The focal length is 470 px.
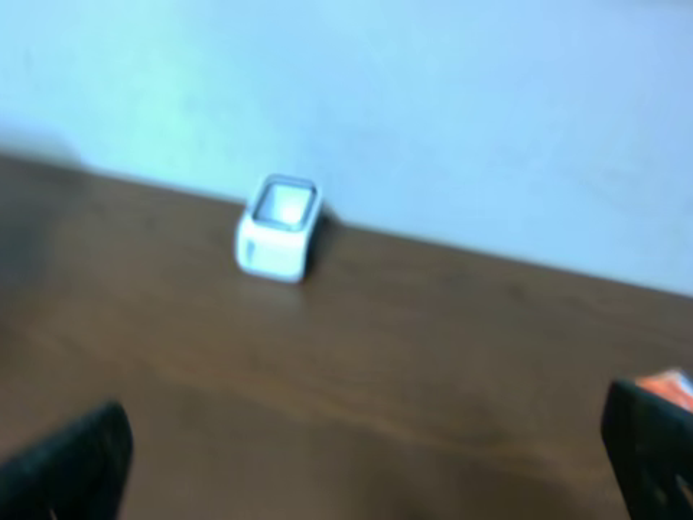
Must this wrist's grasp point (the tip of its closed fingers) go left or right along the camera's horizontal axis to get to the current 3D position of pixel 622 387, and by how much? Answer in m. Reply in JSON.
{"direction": "right", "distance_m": 0.052}

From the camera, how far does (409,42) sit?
569 millimetres

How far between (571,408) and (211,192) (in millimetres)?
597

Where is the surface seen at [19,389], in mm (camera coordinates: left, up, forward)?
(307, -121, 441)

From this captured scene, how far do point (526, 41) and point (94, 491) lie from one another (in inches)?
23.37

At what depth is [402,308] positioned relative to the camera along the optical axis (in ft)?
1.902

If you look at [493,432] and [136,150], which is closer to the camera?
[493,432]

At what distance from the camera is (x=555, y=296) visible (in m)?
0.621

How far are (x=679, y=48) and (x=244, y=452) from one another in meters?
0.608

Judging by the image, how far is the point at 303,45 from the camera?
0.603 m

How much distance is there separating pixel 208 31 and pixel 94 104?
244 mm

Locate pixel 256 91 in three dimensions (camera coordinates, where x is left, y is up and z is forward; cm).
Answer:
(12.6, 23.5, 65.3)

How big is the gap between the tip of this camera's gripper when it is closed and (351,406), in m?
0.376

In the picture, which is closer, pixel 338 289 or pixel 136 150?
pixel 338 289

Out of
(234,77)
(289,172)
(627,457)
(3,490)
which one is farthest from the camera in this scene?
(289,172)

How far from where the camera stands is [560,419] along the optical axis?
0.461 m

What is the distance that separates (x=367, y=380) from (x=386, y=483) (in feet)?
0.358

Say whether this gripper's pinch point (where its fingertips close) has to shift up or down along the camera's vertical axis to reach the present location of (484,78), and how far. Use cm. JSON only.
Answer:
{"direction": "up", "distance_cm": 25.6}

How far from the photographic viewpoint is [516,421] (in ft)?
1.494

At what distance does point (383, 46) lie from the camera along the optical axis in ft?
1.899

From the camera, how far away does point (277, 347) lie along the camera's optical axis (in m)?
0.510

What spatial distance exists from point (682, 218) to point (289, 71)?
1.802ft

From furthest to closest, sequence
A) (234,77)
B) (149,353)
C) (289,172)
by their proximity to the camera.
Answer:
(289,172) > (234,77) > (149,353)

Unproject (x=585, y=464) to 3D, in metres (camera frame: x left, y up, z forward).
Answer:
(-0.218, -0.186, 0.421)

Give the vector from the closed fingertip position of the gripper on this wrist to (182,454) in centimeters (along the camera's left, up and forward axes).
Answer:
(14.1, -13.2, 30.7)

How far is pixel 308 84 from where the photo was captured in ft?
2.064

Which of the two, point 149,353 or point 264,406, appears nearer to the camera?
point 264,406
